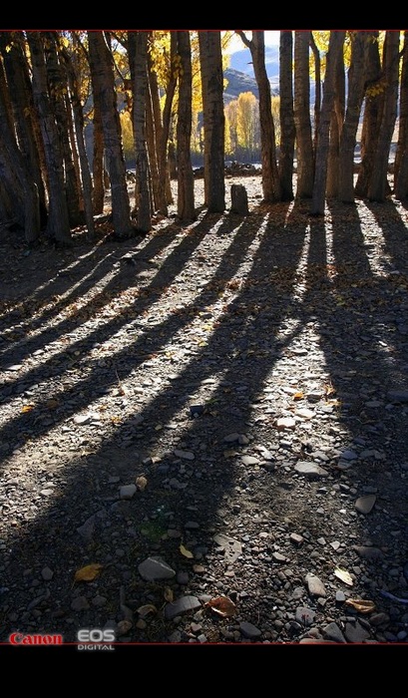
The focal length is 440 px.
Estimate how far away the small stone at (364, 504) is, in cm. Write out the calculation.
Endpoints: (354, 504), (374, 504)
Actual size ≈ 16.6 cm
Size in pixels = 374 - 354 = 20 px
Depth = focal length * actual size / size in pixels = 440 * 16.6 / 20 = 365.2 cm
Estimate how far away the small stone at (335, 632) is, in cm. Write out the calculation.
Endpoints: (332, 622), (344, 643)
Actual size ≈ 14.8 cm
Size in pixels = sqrt((344 - 332)^2 + (643 - 622)^2) = 24 px
Depth = focal length * actual size / size in pixels = 440 * 14.8 / 24 = 271.3 cm
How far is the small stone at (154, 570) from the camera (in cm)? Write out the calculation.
Endpoints: (138, 571), (175, 571)
Actual size ≈ 26.3 cm
Size in pixels = 175 - 138 = 37 px
Depth = focal length * actual size / size in pixels = 440 * 26.3 / 37 = 312.8 cm
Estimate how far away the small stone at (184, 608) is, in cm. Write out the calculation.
Endpoints: (164, 613), (199, 600)
Actual size ≈ 24.4 cm
Size in pixels = sqrt((199 - 164)^2 + (613 - 600)^2) = 37 px
Depth = focal length * actual size / size in pixels = 440 * 24.4 / 37 = 290.2 cm
